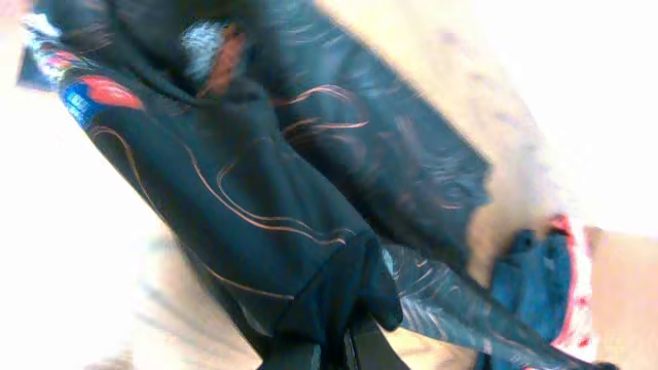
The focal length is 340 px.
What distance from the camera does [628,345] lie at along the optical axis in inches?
31.87

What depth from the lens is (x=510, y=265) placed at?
656 millimetres

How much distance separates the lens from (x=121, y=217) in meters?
0.293

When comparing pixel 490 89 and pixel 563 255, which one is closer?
pixel 490 89

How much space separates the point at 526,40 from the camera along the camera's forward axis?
549 mm

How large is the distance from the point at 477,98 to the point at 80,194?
599 mm

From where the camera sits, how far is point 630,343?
0.812 meters

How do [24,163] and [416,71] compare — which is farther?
[416,71]

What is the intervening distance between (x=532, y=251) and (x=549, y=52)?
1.259ft

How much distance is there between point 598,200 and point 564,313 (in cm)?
36.5

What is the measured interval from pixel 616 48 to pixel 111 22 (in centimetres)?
65.5

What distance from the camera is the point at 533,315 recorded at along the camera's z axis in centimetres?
66.6

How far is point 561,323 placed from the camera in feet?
2.273

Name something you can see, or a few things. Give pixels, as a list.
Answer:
- dark cloth (257, 206)

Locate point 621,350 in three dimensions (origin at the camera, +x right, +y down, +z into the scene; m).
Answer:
(0.708, 0.403, 0.806)

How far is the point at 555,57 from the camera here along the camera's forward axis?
0.554 m

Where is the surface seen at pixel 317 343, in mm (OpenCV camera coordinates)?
(-3, 31, 65)

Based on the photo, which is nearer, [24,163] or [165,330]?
[24,163]
